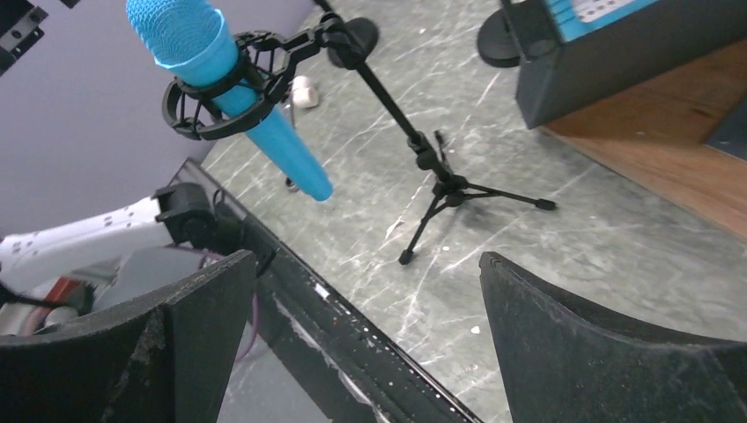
Query: In a horizontally mirrored copy of this shot, the microphone at [180, 26] sits on which side of the shock mount at [330, 35], right or left?
Result: right
Query: Which edge should a side-to-side scan start from, right or left, if the shock mount at [330, 35] is meant to come after the microphone at [180, 26]?
Result: left
